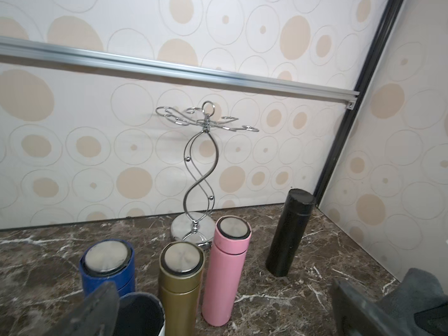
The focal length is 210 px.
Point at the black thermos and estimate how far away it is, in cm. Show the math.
Pixel: (292, 237)
Endpoints: (275, 276), (303, 190)
Span in the image = √((303 − 275)² + (276 − 190)²) = 90 px
Real span ≈ 23.0 cm
Depth = focal length × real span ÷ span in the image = 210 × 23.0 ÷ 90 = 53.7 cm
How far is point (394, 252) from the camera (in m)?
0.696
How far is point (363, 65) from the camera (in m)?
0.742
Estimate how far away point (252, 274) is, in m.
0.559
